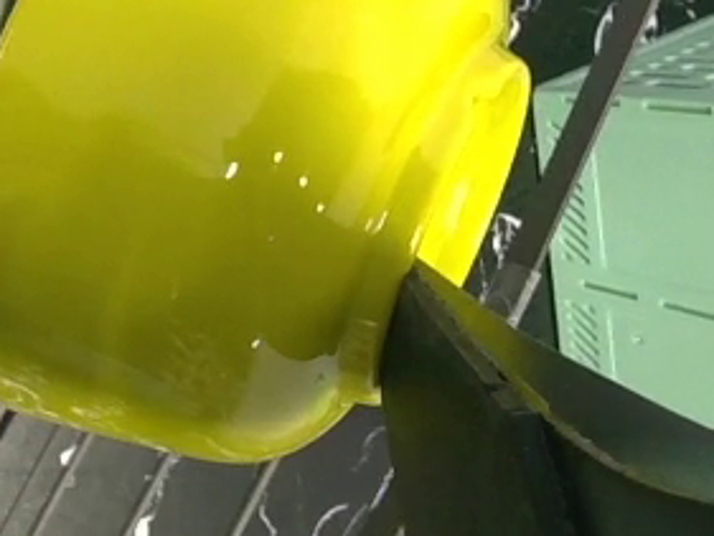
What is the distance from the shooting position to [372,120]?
12.5 cm

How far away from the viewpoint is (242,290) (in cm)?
12.6

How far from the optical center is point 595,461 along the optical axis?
80 millimetres

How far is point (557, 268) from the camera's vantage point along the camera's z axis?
1.462 ft

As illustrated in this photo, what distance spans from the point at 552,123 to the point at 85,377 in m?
0.314

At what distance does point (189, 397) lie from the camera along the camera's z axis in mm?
134

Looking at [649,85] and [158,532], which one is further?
[649,85]

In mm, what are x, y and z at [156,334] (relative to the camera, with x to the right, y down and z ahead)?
(-26, 9, 127)

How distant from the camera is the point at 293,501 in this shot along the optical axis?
37.6 centimetres

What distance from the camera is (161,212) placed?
0.121m

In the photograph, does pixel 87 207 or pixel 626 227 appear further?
pixel 626 227

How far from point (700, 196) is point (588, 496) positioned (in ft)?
1.048

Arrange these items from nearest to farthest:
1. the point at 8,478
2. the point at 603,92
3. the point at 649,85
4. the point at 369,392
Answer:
the point at 369,392 → the point at 603,92 → the point at 8,478 → the point at 649,85

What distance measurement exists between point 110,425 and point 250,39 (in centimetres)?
6.1

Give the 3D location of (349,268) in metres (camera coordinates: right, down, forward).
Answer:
(-0.001, 0.000, 0.130)

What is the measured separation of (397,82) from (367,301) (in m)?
0.029

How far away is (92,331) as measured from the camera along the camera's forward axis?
0.419 feet

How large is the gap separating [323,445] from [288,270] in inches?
10.27

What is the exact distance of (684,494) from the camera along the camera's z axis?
67mm

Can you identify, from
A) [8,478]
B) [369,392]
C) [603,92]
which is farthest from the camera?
[8,478]

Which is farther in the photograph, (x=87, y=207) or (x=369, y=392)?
(x=369, y=392)

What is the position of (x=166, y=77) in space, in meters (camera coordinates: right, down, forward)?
(-0.023, -0.023, 0.119)
